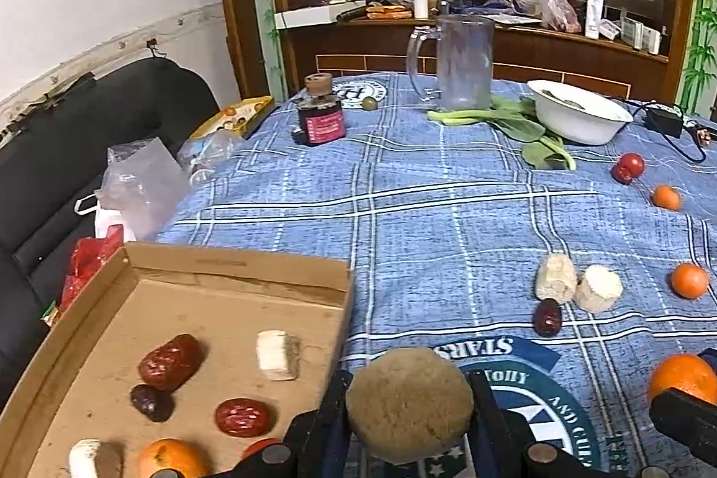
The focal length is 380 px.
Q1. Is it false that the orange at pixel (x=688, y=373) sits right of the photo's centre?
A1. No.

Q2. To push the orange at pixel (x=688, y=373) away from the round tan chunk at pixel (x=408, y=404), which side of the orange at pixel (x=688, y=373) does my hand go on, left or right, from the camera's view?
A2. Left.

